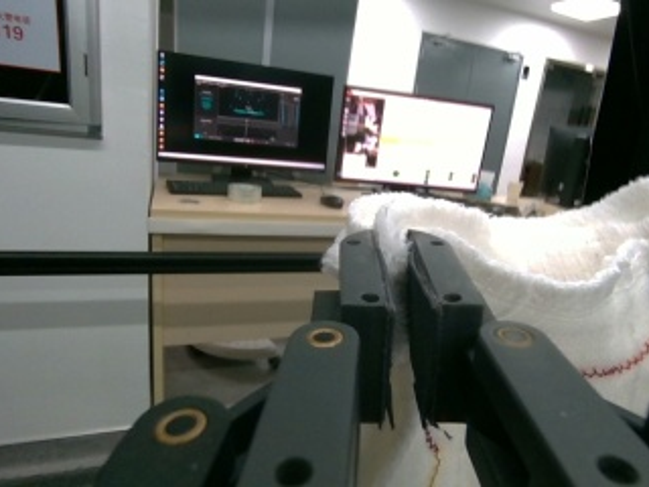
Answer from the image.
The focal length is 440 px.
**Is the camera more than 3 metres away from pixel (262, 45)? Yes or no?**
no

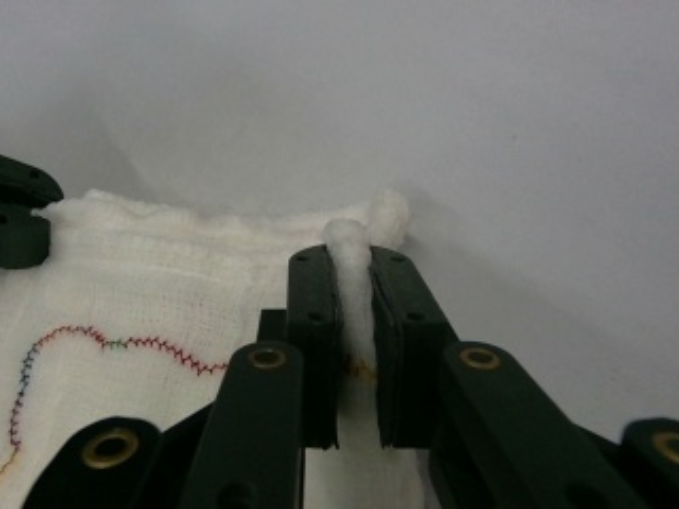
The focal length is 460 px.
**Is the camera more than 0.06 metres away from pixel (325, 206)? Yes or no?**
yes

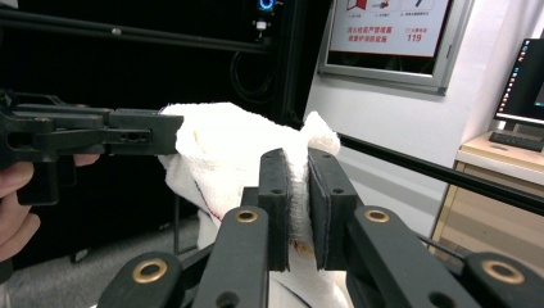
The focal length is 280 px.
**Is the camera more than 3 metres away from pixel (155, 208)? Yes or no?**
no

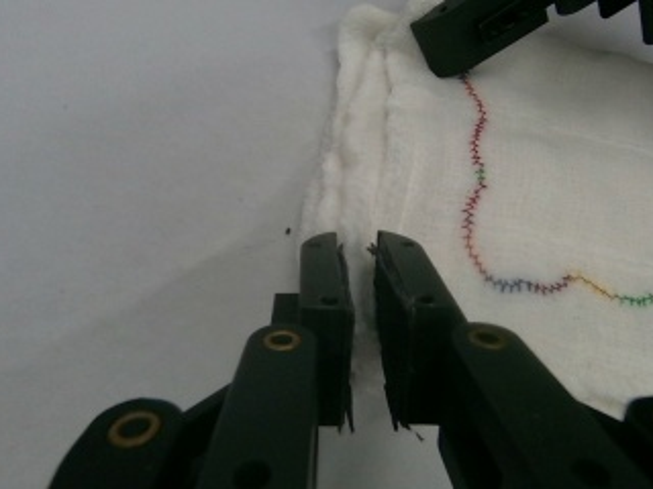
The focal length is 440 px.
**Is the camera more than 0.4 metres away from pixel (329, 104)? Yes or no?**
no

